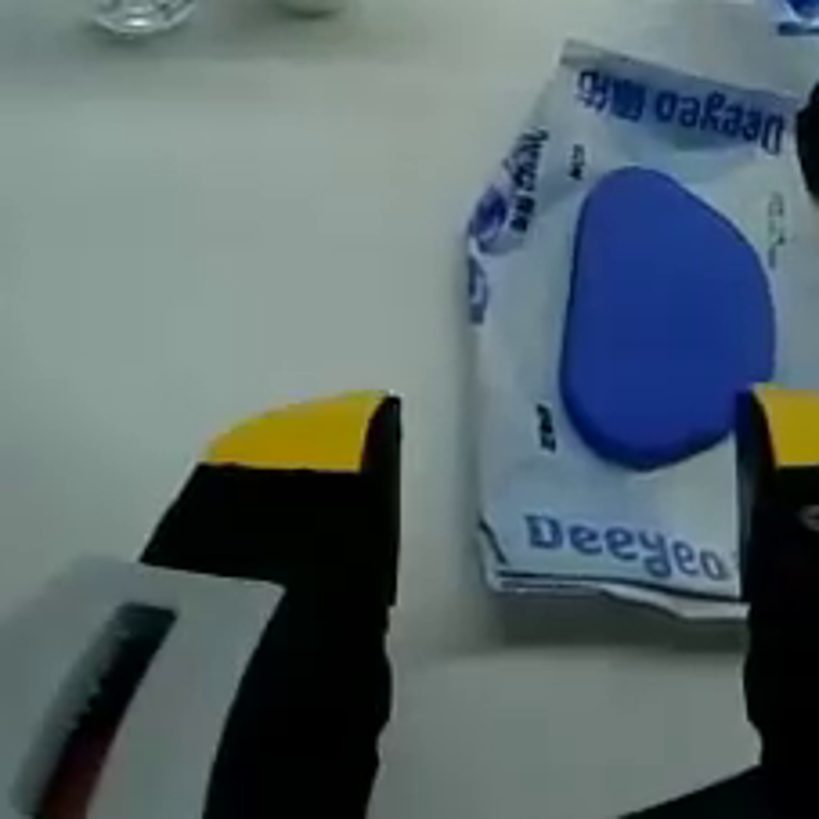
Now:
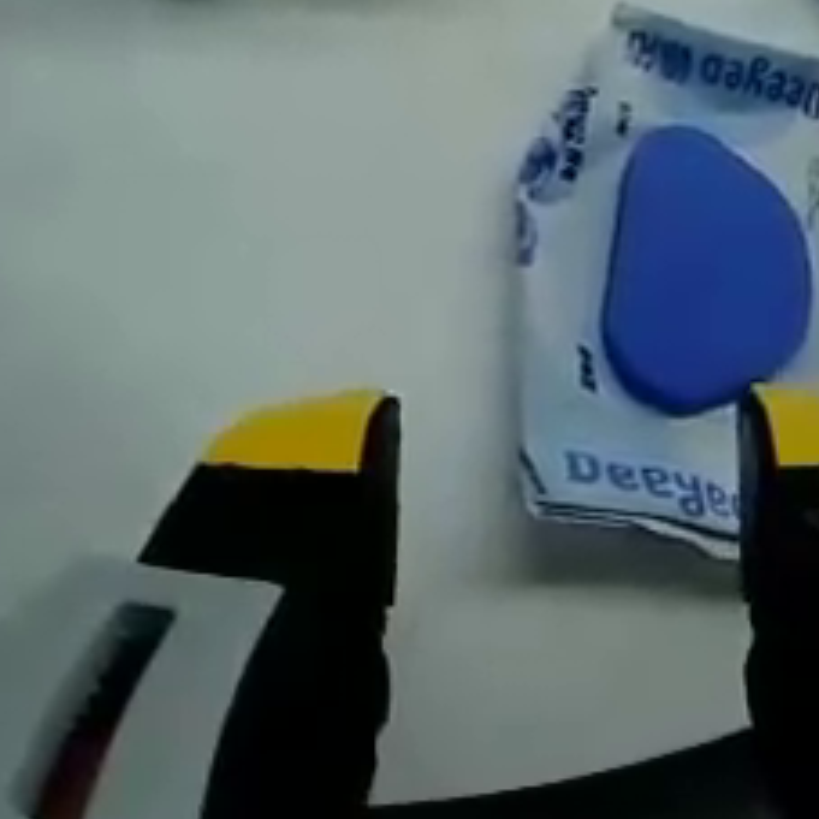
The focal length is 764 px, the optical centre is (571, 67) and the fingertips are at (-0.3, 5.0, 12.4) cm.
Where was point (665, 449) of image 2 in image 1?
[629, 508]
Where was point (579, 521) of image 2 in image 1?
[540, 590]
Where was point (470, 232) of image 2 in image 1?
[421, 290]
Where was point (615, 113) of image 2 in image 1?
[568, 157]
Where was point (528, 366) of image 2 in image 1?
[485, 428]
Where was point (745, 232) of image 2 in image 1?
[705, 275]
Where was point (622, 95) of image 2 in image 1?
[575, 138]
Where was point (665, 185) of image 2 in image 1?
[622, 230]
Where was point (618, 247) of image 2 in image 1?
[575, 297]
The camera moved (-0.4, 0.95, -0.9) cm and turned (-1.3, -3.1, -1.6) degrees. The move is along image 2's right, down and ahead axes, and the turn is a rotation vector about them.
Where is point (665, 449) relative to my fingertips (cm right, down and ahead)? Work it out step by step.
Match in image 1: (629, 508)
Lens distortion: too large to triangulate
Estimated depth ≈ 19.1 cm
Right of the camera ≈ 2.6 cm
Down from the camera ≈ 10.5 cm
From the fingertips = (right, down, depth) − fingertips = (2.6, 10.5, 19.1) − (-0.3, 5.0, 12.4) = (2.9, 5.5, 6.7) cm
If I closed now, would that point be between the fingertips? no
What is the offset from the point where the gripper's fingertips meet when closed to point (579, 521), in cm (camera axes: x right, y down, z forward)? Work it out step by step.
Match in image 1: (540, 590)
Lens distortion: too large to triangulate
Estimated depth ≈ 15.9 cm
Right of the camera ≈ 0.2 cm
Down from the camera ≈ 10.8 cm
From the fingertips = (right, down, depth) − fingertips = (0.2, 10.8, 15.9) − (-0.3, 5.0, 12.4) = (0.5, 5.8, 3.5) cm
If I closed now, would that point be between the fingertips? no
